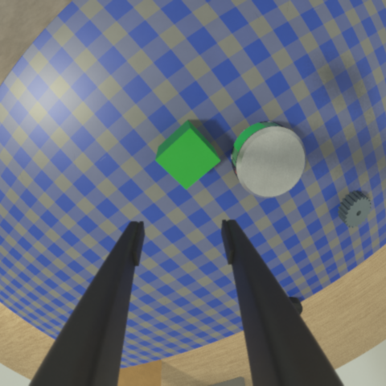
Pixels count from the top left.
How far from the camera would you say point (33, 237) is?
Approximately 0.317 m.

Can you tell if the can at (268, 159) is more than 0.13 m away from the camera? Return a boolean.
True

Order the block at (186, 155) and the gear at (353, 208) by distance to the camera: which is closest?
The block.

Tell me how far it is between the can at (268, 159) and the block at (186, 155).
Approximately 0.088 m.

